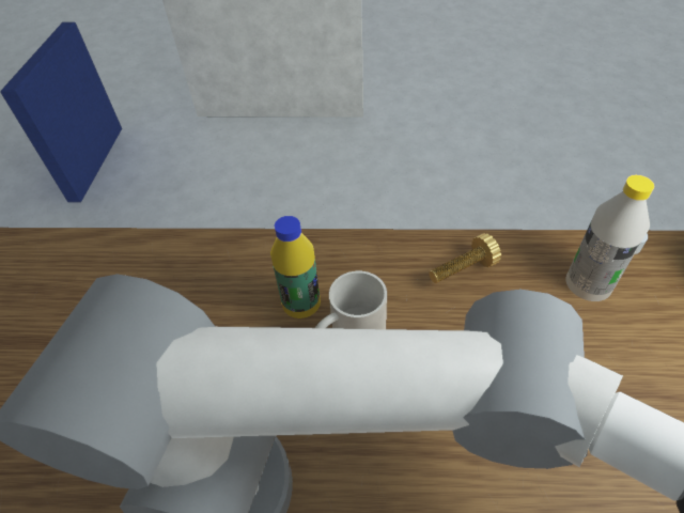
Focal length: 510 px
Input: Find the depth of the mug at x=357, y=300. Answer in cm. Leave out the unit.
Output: 68.8
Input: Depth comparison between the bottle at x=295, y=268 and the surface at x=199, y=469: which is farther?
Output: bottle at x=295, y=268
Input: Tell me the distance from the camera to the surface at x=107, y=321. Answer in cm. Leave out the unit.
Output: 35.4
